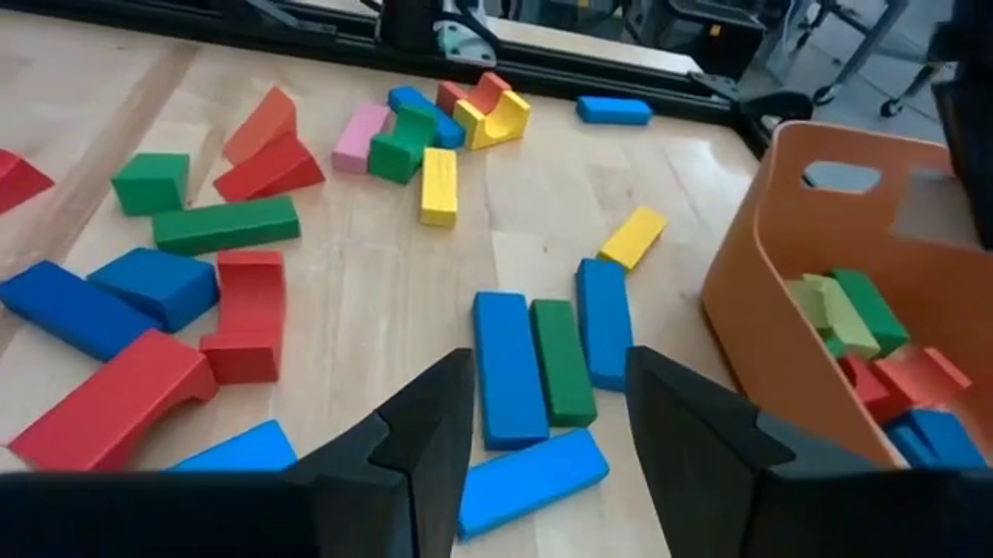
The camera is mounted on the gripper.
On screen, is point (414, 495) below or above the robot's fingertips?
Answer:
Below.
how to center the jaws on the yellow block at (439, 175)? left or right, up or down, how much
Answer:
Left 5.3 cm and up 0.2 cm.
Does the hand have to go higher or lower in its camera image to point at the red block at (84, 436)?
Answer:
Down.
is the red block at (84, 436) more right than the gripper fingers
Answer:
No.
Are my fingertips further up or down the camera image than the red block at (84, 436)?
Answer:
Up.
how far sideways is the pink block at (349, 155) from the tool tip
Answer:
Left 11.3 cm.
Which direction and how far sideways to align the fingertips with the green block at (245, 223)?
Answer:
Left 15.3 cm.
